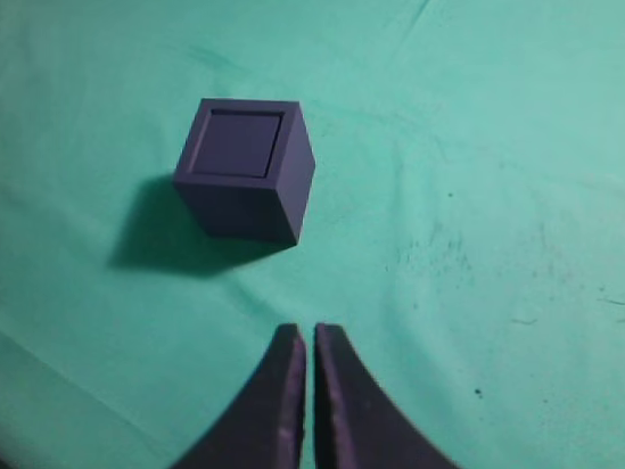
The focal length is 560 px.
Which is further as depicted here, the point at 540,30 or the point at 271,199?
the point at 540,30

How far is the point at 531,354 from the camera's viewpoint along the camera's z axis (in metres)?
0.388

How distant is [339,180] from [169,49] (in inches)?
10.62

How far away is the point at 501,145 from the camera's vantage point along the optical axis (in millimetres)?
471

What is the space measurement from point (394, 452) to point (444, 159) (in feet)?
1.389

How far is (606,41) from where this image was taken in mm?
503

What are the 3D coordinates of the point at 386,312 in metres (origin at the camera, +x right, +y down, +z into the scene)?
(0.055, 0.058, 0.420)

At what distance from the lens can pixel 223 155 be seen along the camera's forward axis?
41.4cm

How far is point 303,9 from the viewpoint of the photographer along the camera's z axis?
601mm

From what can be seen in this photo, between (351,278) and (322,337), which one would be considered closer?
(322,337)

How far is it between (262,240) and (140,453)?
0.178 metres

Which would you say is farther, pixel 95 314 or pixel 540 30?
pixel 540 30

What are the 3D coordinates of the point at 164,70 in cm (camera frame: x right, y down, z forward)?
(-15.8, -17.6, 58.9)

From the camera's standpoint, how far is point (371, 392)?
89 millimetres

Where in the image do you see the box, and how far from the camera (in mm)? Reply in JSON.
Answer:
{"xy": [240, 210], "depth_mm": 424}

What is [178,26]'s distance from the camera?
0.622m

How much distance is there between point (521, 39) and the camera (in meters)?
0.523

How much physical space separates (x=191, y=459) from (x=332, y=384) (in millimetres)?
27
